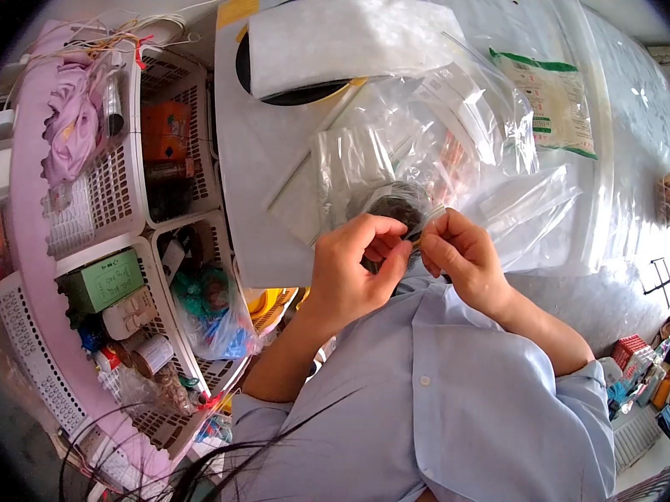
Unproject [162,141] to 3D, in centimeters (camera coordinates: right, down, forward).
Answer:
(-56.2, -35.4, 63.6)

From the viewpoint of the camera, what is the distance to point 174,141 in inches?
26.70

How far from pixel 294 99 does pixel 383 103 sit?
12.6 centimetres

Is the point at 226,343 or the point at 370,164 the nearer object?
the point at 370,164

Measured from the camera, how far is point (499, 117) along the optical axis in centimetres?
22.3

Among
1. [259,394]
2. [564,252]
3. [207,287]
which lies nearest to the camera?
[259,394]

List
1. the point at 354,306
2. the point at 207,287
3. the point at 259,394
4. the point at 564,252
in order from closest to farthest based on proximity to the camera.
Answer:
1. the point at 354,306
2. the point at 259,394
3. the point at 564,252
4. the point at 207,287

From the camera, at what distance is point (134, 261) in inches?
19.85

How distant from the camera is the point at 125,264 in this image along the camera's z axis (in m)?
0.475

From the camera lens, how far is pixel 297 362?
0.263 meters

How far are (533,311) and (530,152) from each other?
0.226 metres

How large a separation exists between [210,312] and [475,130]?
0.898m

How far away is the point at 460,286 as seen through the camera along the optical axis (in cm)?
21.0

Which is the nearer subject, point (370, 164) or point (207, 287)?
point (370, 164)

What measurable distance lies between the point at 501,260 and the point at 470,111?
26.5cm

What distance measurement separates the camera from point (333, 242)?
0.220 m

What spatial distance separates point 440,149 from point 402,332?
0.903ft

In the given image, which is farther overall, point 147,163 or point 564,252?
point 147,163

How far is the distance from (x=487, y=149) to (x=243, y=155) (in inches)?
15.23

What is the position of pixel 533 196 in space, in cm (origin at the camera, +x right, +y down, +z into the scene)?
(34.1, -9.7, 33.7)

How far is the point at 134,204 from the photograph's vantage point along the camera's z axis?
1.547ft

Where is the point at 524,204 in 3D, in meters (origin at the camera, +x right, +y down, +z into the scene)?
(0.320, -0.082, 0.344)

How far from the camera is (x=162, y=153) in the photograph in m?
0.649
